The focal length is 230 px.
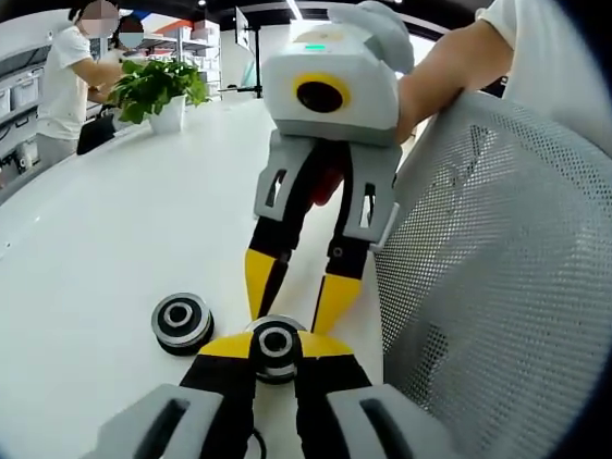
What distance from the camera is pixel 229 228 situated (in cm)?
23.2

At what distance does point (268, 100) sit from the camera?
110 millimetres

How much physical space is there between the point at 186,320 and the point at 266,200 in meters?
0.09

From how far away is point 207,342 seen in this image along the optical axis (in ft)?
0.41

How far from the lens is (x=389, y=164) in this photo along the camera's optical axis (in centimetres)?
12.9

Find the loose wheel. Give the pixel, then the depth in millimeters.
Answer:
(181, 322), 119 millimeters

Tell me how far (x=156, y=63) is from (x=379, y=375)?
0.92 metres

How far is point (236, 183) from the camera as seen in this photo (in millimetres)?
319

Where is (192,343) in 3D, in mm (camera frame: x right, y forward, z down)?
(-67, 115, 70)

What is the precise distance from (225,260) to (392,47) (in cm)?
20.1

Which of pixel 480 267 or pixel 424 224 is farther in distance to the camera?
pixel 424 224

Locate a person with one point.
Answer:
(66,84)

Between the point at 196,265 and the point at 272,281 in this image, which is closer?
the point at 272,281

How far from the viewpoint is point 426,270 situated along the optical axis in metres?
0.18

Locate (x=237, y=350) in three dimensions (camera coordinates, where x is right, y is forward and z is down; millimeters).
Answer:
(-29, 87, 53)

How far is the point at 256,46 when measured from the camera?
1.52 metres

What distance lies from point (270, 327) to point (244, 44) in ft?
7.28

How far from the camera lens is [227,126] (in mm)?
652

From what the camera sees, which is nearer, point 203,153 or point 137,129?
point 203,153

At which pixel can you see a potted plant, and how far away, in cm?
(159, 86), 50.9 cm
